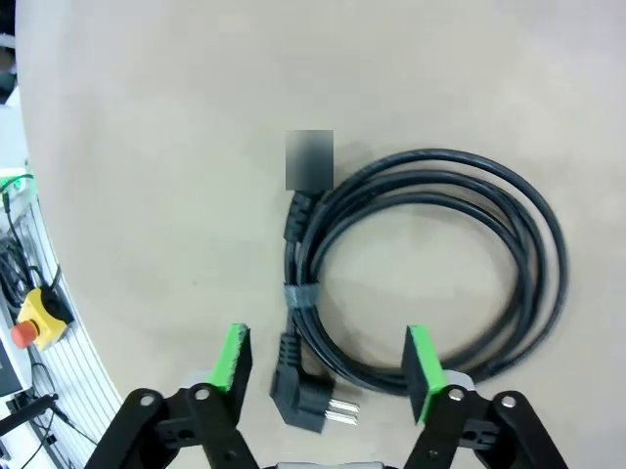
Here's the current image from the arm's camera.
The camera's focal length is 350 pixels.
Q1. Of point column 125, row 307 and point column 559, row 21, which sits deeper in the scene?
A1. point column 125, row 307

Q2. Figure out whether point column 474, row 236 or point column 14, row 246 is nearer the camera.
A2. point column 474, row 236

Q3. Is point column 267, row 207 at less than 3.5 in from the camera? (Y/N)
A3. N

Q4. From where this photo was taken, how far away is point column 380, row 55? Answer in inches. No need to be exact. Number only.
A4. 7

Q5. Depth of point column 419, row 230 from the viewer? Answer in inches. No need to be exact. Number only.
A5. 8

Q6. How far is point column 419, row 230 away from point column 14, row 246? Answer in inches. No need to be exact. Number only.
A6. 26

